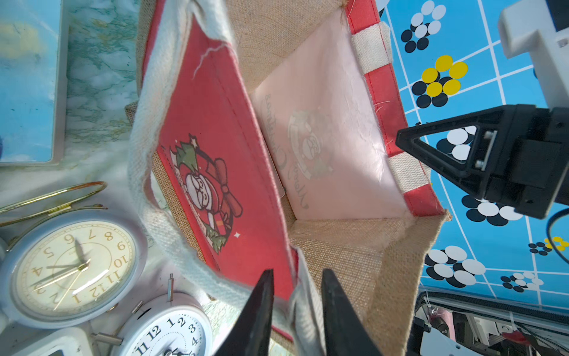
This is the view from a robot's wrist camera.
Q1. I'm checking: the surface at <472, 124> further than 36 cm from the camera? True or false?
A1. False

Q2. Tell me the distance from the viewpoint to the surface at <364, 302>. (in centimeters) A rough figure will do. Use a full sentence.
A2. The distance from the camera to the surface at <364, 302> is 16 cm.

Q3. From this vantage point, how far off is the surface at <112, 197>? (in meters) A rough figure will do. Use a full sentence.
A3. The surface at <112, 197> has a depth from the camera of 0.22 m.

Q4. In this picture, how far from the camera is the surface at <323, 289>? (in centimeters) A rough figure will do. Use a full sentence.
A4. From where the picture was taken, the surface at <323, 289> is about 8 cm away.

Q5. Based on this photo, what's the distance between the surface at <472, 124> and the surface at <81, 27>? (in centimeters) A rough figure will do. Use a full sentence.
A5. From the surface at <472, 124> to the surface at <81, 27> it is 41 cm.

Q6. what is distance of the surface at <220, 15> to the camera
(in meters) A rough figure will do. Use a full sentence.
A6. Measured from the camera, the surface at <220, 15> is 0.07 m away.

